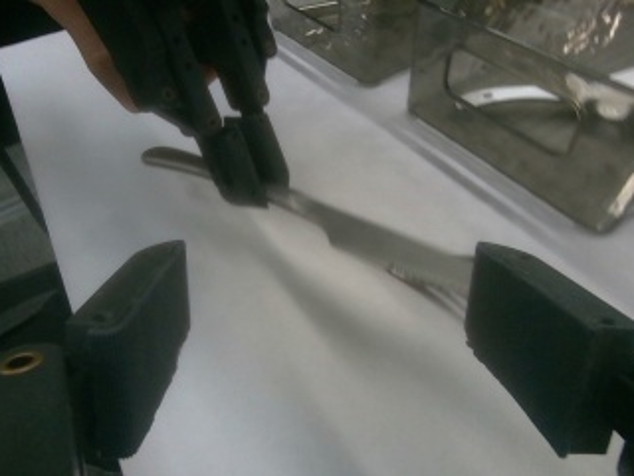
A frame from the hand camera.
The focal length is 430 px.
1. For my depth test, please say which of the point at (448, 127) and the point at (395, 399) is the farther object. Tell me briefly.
The point at (448, 127) is further.
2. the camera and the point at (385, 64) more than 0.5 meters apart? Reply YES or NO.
NO
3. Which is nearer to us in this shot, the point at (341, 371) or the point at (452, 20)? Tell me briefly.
It looks like the point at (341, 371) is nearer.
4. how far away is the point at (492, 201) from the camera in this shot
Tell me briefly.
Around 0.25 meters.
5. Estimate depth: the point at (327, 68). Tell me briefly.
Around 0.35 meters.
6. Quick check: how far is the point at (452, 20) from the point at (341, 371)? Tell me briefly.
0.19 meters
